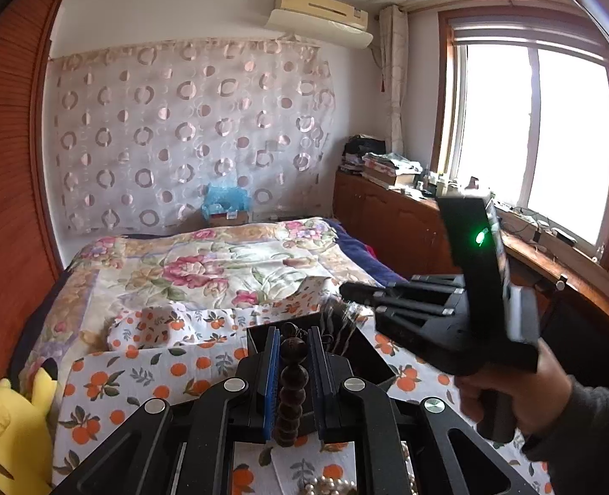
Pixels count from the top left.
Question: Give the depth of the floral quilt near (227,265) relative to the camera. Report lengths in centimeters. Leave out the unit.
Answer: 107

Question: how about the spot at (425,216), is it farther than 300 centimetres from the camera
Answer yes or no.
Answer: no

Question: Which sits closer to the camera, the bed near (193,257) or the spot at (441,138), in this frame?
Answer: bed near (193,257)

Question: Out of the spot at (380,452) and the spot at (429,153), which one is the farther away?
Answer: spot at (429,153)

